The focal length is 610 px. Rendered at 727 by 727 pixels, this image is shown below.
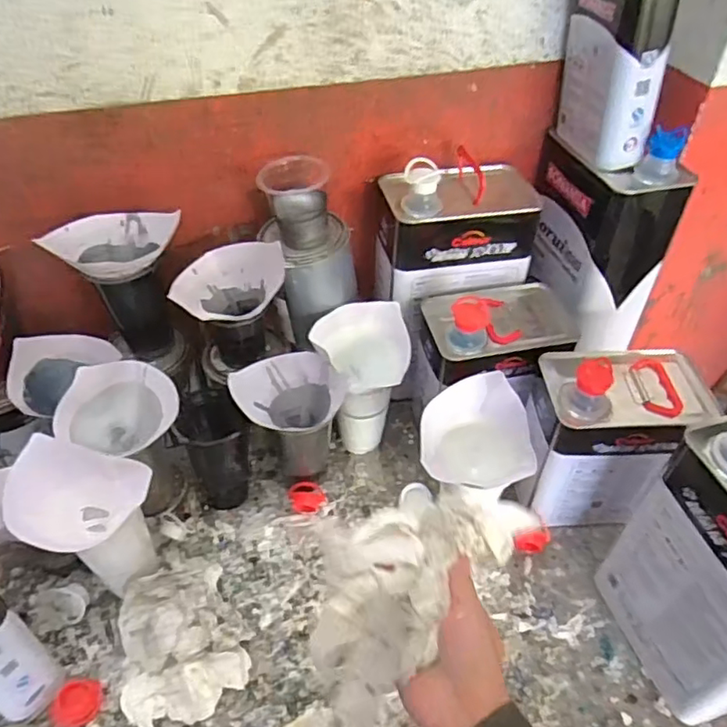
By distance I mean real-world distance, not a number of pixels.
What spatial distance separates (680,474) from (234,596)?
1.510 ft

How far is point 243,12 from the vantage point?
578 millimetres

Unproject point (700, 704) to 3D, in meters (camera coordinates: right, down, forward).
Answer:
(0.313, 0.317, 0.566)

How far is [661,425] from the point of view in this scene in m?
0.610

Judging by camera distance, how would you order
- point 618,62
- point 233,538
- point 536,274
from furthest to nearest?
point 536,274 → point 233,538 → point 618,62

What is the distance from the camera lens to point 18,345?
682 millimetres

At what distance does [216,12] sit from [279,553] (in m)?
0.562

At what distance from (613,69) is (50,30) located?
1.749 feet

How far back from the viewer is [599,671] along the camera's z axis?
24.37 inches

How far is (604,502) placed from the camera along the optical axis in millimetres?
694

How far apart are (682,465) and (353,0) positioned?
52.5 cm

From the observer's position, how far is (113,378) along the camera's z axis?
0.652 m

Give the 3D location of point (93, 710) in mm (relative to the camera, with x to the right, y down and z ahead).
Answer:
(-254, 326, 572)

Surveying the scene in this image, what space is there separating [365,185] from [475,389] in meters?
0.285

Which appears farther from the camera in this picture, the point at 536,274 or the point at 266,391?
the point at 536,274

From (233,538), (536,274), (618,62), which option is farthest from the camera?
(536,274)

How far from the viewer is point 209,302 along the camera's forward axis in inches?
27.41

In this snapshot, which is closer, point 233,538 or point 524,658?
point 524,658

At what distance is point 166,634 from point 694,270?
0.785m

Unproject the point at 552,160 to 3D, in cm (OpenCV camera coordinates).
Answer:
(22.9, -24.6, 74.1)

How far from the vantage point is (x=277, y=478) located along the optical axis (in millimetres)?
769

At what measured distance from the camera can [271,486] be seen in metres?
0.759
